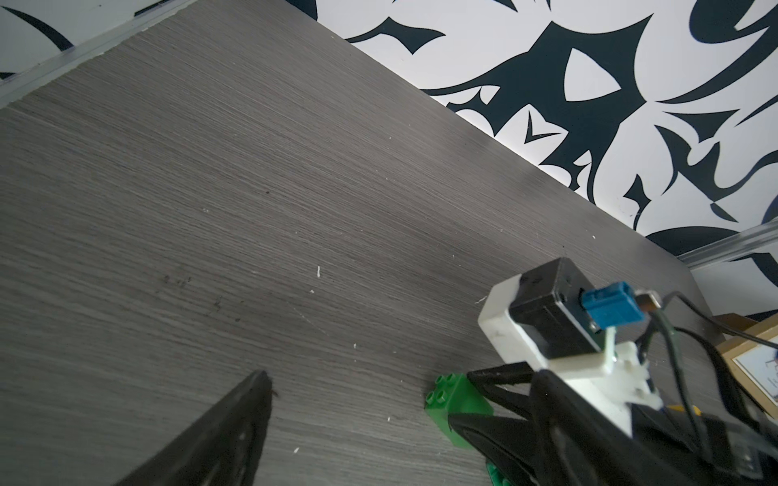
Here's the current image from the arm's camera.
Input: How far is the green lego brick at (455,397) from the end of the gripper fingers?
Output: 141mm
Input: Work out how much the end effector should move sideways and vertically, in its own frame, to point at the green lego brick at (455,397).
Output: right: 45mm, down: 112mm
